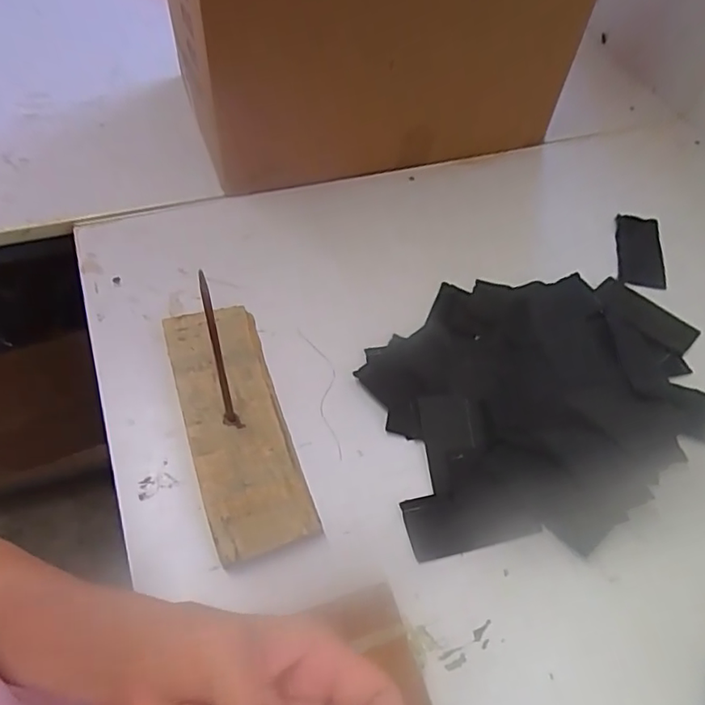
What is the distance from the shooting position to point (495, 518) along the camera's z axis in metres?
0.47

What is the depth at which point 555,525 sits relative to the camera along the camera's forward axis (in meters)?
0.47

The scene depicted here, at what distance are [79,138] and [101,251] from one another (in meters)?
0.26

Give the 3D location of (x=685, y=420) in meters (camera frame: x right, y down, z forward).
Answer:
(0.327, 0.069, 0.543)

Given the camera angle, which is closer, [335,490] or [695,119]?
[335,490]

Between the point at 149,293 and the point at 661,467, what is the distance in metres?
0.55

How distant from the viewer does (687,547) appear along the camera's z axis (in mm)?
470

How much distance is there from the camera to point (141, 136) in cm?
83.0

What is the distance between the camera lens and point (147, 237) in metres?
0.69

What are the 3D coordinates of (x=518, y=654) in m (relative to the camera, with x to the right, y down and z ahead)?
(0.131, 0.238, 0.416)

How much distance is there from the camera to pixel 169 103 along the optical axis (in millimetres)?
824

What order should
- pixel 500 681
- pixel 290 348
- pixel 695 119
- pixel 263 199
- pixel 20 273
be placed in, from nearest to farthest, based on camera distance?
pixel 500 681 < pixel 290 348 < pixel 263 199 < pixel 695 119 < pixel 20 273

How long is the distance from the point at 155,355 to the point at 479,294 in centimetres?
35.9

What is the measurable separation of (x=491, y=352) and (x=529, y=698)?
31.4 cm

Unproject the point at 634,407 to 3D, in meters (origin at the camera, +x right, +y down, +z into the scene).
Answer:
(0.271, 0.055, 0.532)

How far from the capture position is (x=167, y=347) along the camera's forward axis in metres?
0.56

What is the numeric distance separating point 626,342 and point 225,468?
1.402 feet

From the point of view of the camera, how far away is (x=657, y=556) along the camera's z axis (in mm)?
461

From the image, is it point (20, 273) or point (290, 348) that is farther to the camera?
point (20, 273)

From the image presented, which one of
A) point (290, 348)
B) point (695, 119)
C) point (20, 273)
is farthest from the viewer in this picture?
point (20, 273)

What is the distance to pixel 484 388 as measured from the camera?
54.3 centimetres

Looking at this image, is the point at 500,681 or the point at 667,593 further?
the point at 667,593

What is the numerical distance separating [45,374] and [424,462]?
2.680 feet
